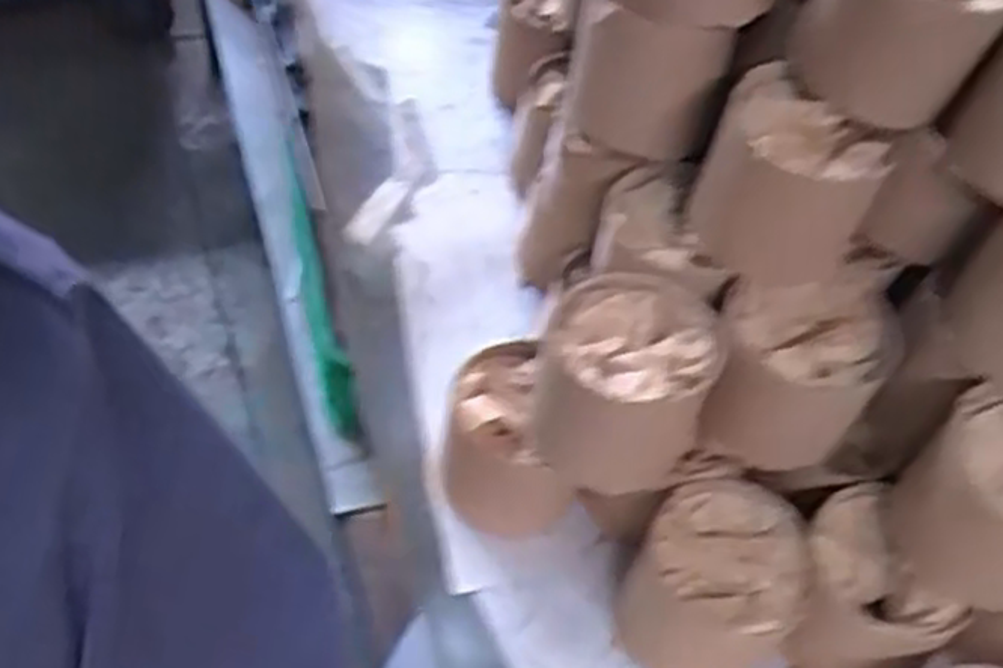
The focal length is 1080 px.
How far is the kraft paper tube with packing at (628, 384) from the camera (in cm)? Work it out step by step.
Endpoints: (628, 272), (628, 493)
True span: about 12.5 cm
Span in pixels = 493 - 272 = 221 px
Distance = focal length * true span / span in pixels = 1080 * 12.5 / 221 = 61.1 cm
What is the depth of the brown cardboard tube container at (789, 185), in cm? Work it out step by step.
Endpoints: (827, 104), (731, 271)
True span: about 10.9 cm
Span in pixels = sqrt((827 - 731)^2 + (271 - 104)^2) = 193 px
Distance = focal length * true span / span in pixels = 1080 * 10.9 / 193 = 61.0 cm
